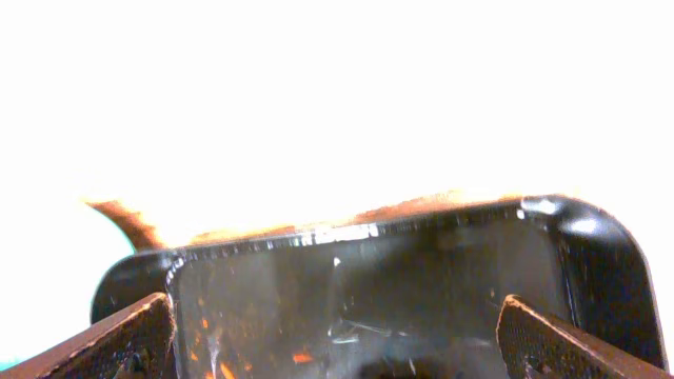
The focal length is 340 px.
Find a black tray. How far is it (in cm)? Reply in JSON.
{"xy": [302, 305], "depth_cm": 15.3}
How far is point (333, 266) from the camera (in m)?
0.151
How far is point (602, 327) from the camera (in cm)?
11.2
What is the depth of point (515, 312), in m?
0.088
